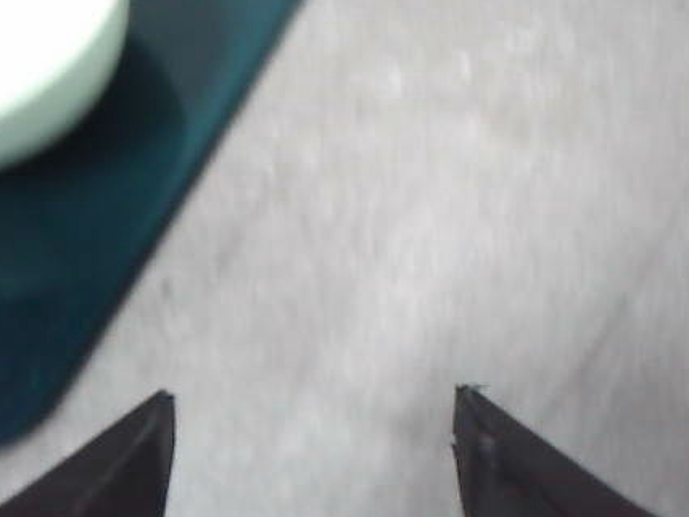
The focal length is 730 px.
1. Depth of the spot at (544, 63) from the viewer in cm? Format: JSON
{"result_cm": 28.8}
2. Depth of the spot at (269, 284) from the viewer in cm? Format: JSON
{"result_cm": 25.1}
3. Depth of the spot at (684, 94) from the viewer in cm? Format: JSON
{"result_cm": 28.4}
4. Depth of the spot at (620, 49) from the viewer in cm? Format: JSON
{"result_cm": 29.1}
